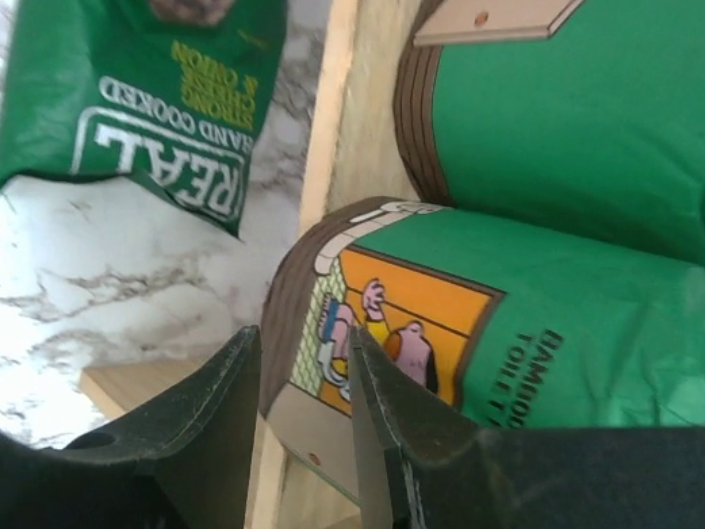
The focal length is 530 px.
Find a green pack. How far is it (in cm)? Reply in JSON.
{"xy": [148, 42], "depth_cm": 30.2}
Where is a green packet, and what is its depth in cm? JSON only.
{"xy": [535, 326], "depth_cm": 13.1}
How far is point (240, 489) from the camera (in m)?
0.113
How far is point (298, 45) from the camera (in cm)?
43.0
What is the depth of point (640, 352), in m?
0.121
